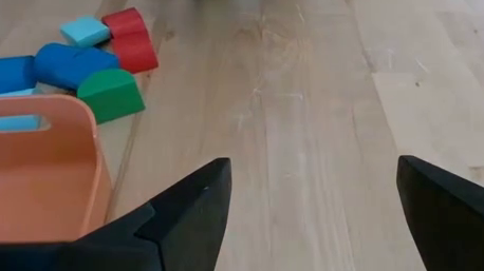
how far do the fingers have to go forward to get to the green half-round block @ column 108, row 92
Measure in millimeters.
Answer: Approximately 128 millimeters.
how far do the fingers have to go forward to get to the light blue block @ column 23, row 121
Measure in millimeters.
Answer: Approximately 82 millimeters.
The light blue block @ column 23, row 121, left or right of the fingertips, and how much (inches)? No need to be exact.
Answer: Left by 6 inches.
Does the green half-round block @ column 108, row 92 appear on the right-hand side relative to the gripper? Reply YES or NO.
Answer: NO.
